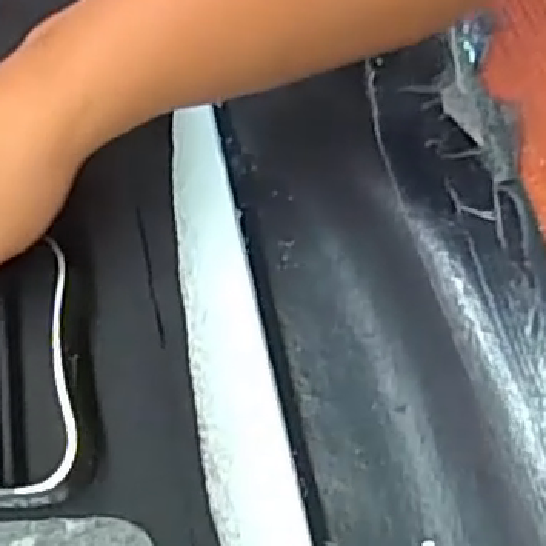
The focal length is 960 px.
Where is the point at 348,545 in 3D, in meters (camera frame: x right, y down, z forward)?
(0.034, 0.123, 0.424)

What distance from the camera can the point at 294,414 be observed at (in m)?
0.451

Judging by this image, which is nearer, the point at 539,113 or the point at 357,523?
the point at 357,523

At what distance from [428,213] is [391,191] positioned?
23 mm

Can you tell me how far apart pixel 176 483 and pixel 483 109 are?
0.237 meters

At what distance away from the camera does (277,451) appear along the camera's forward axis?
0.412m

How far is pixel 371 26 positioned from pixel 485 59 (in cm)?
12.5

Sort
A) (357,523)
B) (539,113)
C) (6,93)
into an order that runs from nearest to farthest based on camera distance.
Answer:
(6,93), (357,523), (539,113)

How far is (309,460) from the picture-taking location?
17.42 inches

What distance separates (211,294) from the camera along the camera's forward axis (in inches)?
17.34

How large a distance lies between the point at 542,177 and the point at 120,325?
0.215m

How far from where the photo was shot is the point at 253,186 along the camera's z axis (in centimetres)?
50.4

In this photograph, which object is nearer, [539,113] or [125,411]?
[125,411]

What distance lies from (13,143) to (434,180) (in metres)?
0.200

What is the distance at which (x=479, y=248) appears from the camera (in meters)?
0.450

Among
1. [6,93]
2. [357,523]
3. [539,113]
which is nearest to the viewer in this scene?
[6,93]

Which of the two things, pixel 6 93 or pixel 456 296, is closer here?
pixel 6 93

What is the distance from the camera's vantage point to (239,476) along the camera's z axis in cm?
40.6

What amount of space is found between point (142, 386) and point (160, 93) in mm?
125

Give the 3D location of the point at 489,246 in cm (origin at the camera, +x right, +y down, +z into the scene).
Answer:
(10.2, -1.2, 44.8)

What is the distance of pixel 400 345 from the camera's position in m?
0.452

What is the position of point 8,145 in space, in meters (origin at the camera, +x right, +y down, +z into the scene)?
(-0.103, -0.049, 0.385)

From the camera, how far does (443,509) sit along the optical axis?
42.1cm
